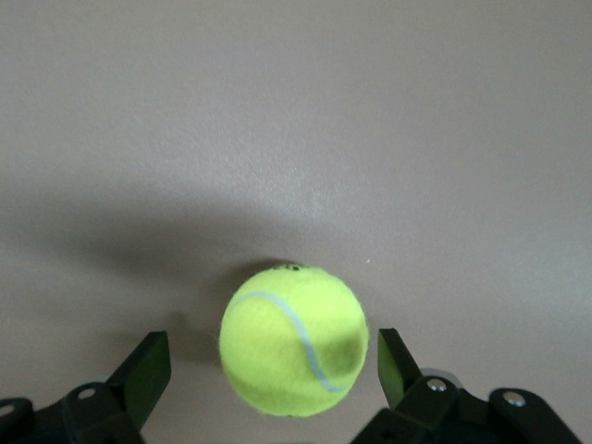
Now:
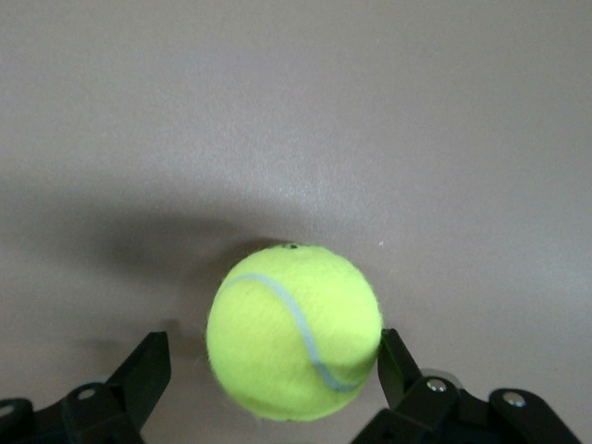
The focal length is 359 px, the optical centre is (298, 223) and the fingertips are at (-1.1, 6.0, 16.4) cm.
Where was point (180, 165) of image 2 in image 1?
[181, 174]
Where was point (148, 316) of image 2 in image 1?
[154, 310]
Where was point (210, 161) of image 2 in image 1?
[209, 171]
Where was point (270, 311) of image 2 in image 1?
[277, 325]
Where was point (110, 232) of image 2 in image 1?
[113, 234]
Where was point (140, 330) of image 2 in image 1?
[145, 322]
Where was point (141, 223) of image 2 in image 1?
[146, 228]
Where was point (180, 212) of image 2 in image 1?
[183, 218]
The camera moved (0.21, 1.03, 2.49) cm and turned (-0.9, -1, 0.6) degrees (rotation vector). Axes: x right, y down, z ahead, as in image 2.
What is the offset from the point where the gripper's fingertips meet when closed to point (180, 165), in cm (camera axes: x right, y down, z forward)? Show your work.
Match in image 1: (181, 174)
Lens distortion: small
With the camera's turn undone = (181, 174) rotated by (0.9, 1, -0.6) degrees = (187, 170)
Parallax in x = 187 − 180 = 7 px, too small to triangulate
Depth by eye ≈ 15.7 cm
Right of the camera = (x − centre x) × depth / focal length = (180 − 298) × 15.7 / 359 = -5.2 cm
Down from the camera = (y − centre y) × depth / focal length = (165 − 223) × 15.7 / 359 = -2.5 cm
From the fingertips = (right, down, depth) − fingertips = (-5.2, -2.5, 15.7) − (-1.1, 6.0, 16.4) = (-4.1, -8.5, -0.7) cm
Between the fingers? no
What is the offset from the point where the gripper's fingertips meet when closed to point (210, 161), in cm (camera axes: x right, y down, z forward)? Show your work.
Match in image 1: (209, 171)
Lens distortion: small
With the camera's turn undone = (209, 171) rotated by (0.9, 1, -0.6) degrees = (215, 166)
Parallax in x = 215 − 210 = 5 px, too small to triangulate
Depth by eye ≈ 15.8 cm
Right of the camera = (x − centre x) × depth / focal length = (210 − 298) × 15.8 / 359 = -3.9 cm
Down from the camera = (y − centre y) × depth / focal length = (161 − 223) × 15.8 / 359 = -2.7 cm
From the fingertips = (right, down, depth) − fingertips = (-3.9, -2.7, 15.8) − (-1.1, 6.0, 16.4) = (-2.8, -8.7, -0.6) cm
Between the fingers? no
